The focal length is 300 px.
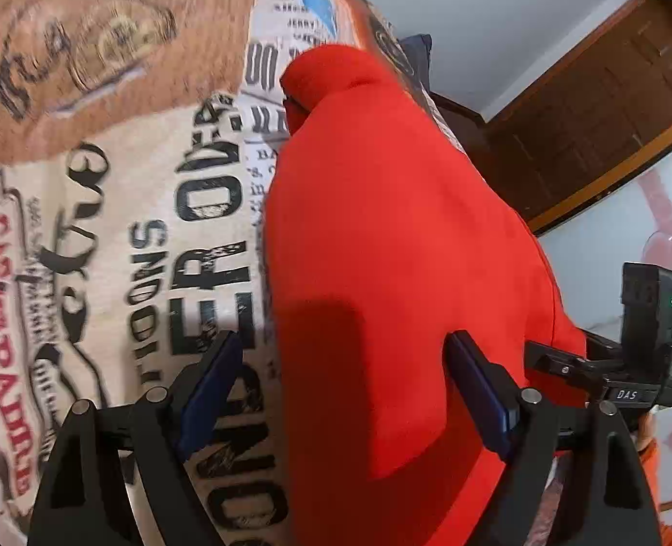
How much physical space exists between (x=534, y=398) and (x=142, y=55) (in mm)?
402

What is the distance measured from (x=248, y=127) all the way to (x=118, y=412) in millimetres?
206

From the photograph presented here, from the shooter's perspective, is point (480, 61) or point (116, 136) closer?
point (116, 136)

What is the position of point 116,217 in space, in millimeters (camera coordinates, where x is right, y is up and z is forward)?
(-159, 37, 169)

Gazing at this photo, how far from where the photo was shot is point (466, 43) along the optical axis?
1132 millimetres

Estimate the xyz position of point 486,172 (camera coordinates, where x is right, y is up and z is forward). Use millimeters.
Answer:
(989, 655, 1692)

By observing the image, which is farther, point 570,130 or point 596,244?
point 570,130

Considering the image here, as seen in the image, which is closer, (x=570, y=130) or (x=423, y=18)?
(x=423, y=18)

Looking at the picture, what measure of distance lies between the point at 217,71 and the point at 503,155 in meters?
2.160

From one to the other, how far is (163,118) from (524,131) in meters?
2.174

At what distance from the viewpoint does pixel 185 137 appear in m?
0.196

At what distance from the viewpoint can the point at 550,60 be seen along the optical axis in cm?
120.5

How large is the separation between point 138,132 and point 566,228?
1459mm

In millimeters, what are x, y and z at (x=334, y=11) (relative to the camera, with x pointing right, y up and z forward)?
(-4, 350, 284)

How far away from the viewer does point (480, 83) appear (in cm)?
148.5

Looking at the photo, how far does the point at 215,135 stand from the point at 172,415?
0.200m

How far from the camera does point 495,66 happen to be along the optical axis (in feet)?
4.335

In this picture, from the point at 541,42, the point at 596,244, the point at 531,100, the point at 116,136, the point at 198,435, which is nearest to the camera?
the point at 198,435

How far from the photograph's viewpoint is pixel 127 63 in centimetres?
19.9

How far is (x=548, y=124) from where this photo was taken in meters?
1.396

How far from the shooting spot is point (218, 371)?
91 millimetres

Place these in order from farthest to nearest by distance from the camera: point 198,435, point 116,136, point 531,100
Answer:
point 531,100 > point 116,136 > point 198,435

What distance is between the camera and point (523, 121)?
1.564 m
